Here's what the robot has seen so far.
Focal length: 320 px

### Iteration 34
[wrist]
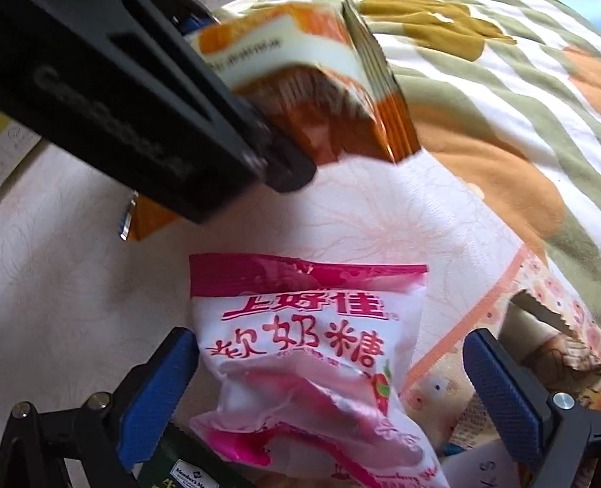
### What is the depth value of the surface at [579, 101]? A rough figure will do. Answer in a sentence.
The estimated depth of the surface at [579, 101] from the camera is 369 mm.

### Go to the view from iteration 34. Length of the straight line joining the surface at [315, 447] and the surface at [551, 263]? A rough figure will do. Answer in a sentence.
The straight-line distance between the surface at [315, 447] and the surface at [551, 263] is 366 mm.


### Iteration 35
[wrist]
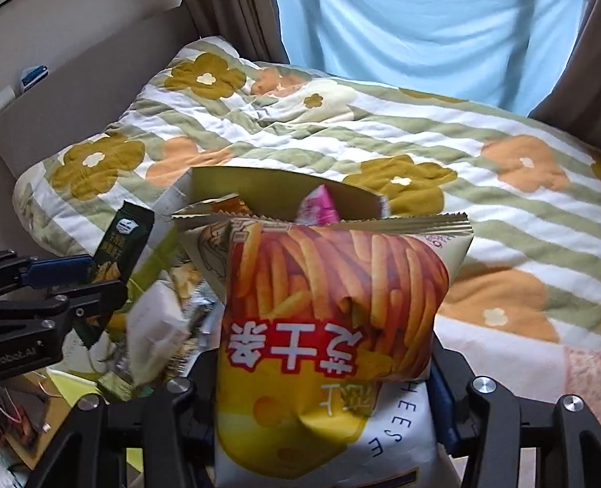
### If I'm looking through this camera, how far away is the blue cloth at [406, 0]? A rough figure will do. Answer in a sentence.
The blue cloth at [406, 0] appears at a camera distance of 983 mm.

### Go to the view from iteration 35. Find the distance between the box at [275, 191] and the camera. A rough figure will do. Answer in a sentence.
The range from the camera to the box at [275, 191] is 360 mm.

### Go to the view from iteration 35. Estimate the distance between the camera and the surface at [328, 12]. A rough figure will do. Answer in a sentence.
The camera is separated from the surface at [328, 12] by 1173 mm.

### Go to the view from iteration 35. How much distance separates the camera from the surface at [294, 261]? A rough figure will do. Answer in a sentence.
In camera coordinates, the surface at [294, 261] has a depth of 81 mm.

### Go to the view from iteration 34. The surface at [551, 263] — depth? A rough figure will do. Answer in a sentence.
The estimated depth of the surface at [551, 263] from the camera is 299 mm.

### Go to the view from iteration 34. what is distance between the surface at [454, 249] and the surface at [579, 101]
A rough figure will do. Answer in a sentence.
The distance of the surface at [454, 249] from the surface at [579, 101] is about 552 mm.

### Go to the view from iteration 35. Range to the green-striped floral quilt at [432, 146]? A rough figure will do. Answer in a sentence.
Along the camera's viewing axis, the green-striped floral quilt at [432, 146] is 836 mm out.

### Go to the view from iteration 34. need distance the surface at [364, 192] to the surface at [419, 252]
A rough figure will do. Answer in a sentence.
Measured in 3D, the distance from the surface at [364, 192] to the surface at [419, 252] is 38 mm.

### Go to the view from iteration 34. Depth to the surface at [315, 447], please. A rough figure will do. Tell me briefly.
The depth of the surface at [315, 447] is 85 mm.

